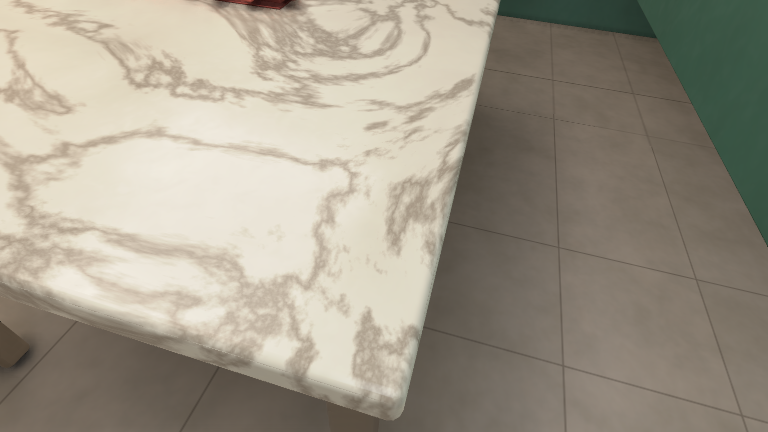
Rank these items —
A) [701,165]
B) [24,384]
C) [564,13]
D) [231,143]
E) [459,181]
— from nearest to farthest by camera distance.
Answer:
[231,143] → [24,384] → [459,181] → [701,165] → [564,13]

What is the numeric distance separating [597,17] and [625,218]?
208.4 centimetres

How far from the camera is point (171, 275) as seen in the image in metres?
0.38

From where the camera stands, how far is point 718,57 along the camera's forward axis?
84.9cm

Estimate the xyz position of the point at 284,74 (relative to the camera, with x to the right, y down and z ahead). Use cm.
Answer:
(-16.7, -23.8, 66.8)

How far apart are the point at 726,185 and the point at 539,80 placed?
3.494 feet

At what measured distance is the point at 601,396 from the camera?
1.05 metres

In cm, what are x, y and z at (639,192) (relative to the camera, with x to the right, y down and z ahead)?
(106.3, -9.8, 165.3)

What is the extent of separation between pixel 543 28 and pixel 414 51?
2.65 metres

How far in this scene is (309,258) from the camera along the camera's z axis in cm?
39.9

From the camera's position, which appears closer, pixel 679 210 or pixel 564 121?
pixel 679 210

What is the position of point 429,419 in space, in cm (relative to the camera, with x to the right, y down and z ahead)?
(11.4, 50.8, 99.3)

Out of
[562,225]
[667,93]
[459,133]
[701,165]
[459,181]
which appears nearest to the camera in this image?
[459,133]

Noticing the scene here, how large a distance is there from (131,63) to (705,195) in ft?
6.67

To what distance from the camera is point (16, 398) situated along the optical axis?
3.217 ft

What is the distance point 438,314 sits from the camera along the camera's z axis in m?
1.20

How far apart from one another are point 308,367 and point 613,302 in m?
1.24

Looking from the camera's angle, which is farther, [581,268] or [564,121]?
[564,121]

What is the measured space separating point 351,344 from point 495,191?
1.38 meters

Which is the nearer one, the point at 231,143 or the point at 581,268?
the point at 231,143

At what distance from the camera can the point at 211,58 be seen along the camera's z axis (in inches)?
27.43

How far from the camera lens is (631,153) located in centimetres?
184.9

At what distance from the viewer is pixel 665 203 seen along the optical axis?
161.2cm
